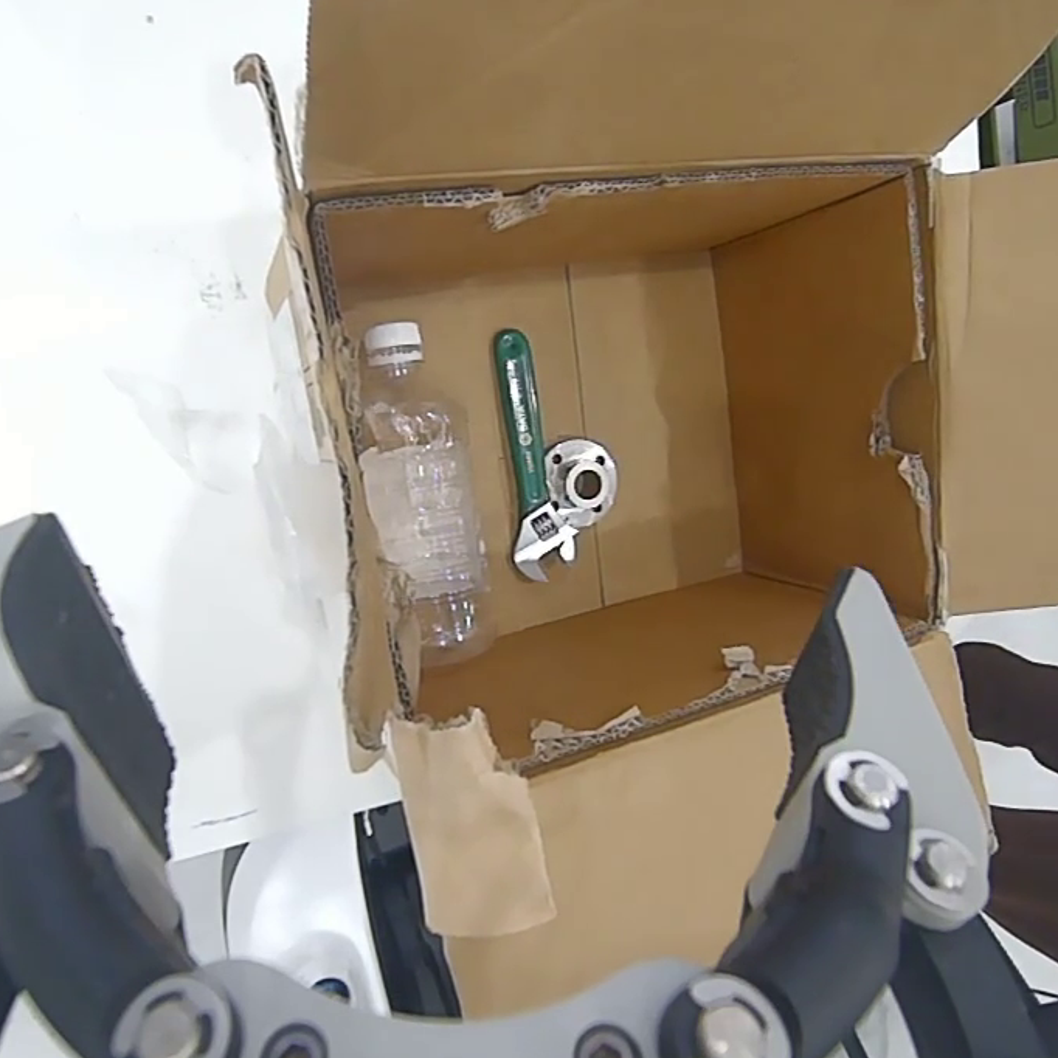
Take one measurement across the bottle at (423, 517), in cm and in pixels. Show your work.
Physical size ≈ 18.8 cm
Endpoints: (392, 323), (447, 662)
Size in the image = √((447 − 392)² + (662 − 323)²) = 343 px
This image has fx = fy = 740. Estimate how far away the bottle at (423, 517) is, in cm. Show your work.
Distance from the camera = focal length × physical size / size in the image = 740 × 18.8 / 343 = 40.6 cm
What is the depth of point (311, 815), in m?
0.454
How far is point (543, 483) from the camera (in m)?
0.461
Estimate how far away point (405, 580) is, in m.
0.396
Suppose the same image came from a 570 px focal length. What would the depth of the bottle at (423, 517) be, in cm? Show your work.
Distance from the camera = focal length × physical size / size in the image = 570 × 18.8 / 343 = 31.2 cm
